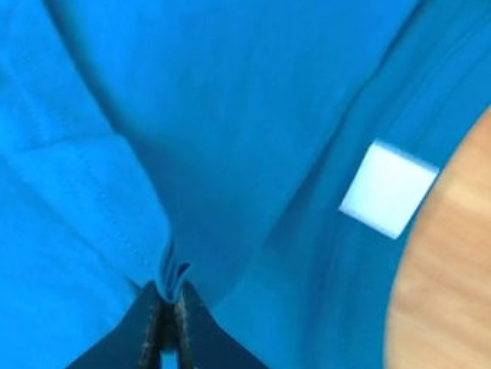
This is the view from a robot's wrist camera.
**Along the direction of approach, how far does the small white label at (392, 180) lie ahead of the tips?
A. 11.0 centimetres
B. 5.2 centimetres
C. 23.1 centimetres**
B

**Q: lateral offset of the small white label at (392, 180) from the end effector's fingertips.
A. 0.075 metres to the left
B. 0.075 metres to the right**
B

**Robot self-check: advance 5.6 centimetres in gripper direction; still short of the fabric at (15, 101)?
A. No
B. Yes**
B

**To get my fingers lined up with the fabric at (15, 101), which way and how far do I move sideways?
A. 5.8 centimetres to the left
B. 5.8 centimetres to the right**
A

